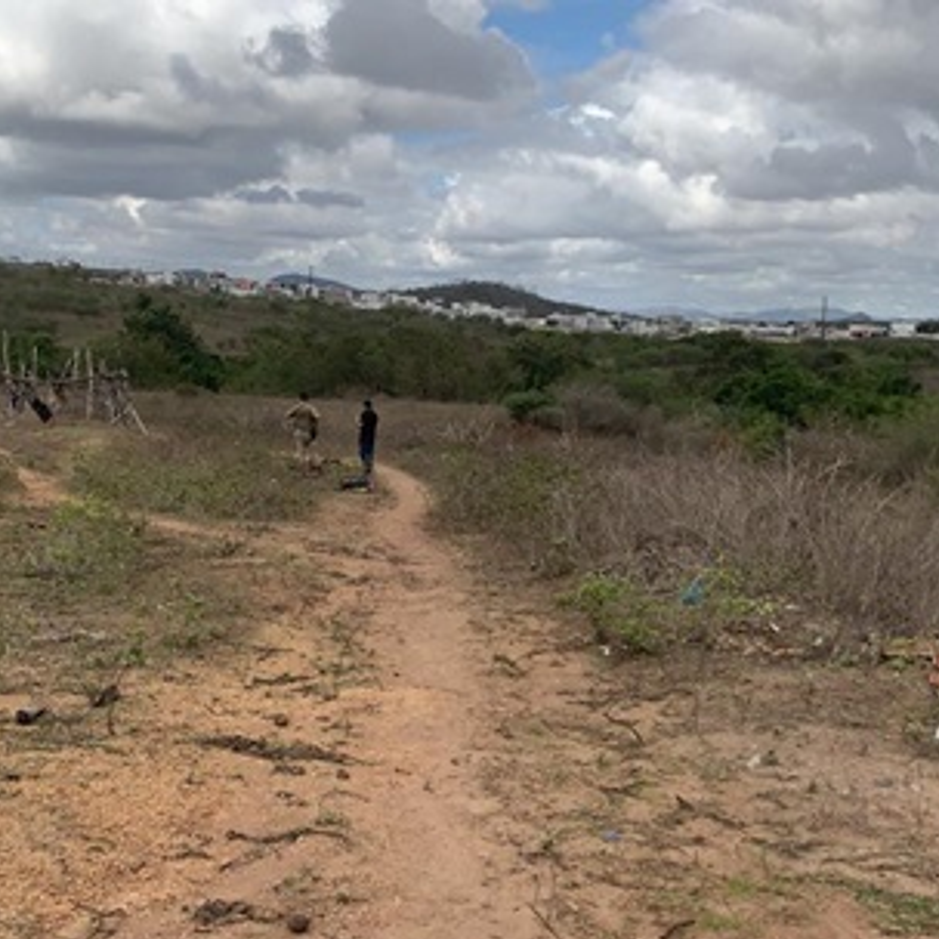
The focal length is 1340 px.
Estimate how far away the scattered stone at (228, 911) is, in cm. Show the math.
Endpoints: (190, 916), (256, 909)
Actual span ≈ 22.4 cm
Span in pixels = √((256 - 190)² + (916 - 909)²) = 66 px
Distance from the camera = focal length × actual span / span in pixels = 1340 × 22.4 / 66 = 454.8 cm
